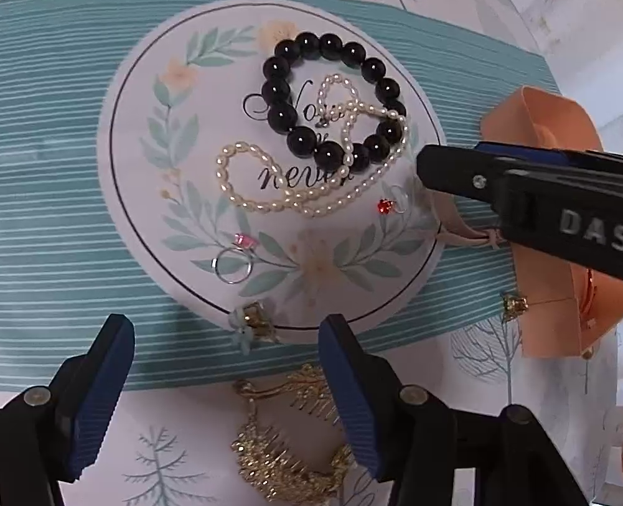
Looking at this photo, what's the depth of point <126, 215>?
15.4 centimeters
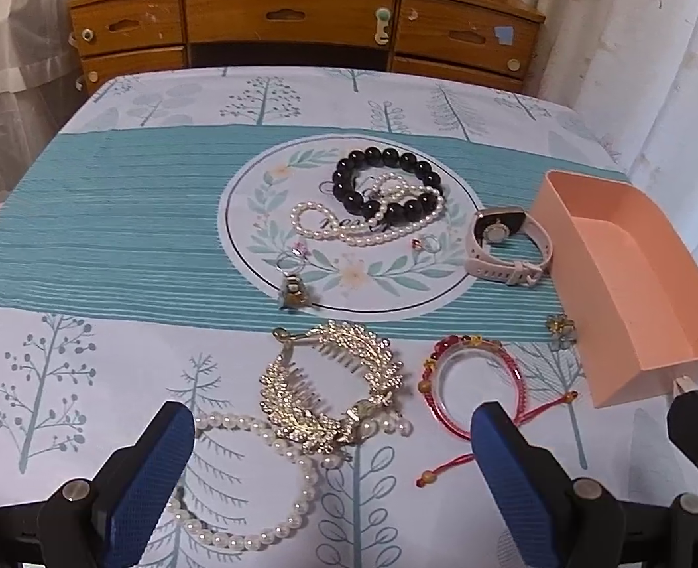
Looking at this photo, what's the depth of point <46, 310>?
21.7 centimeters
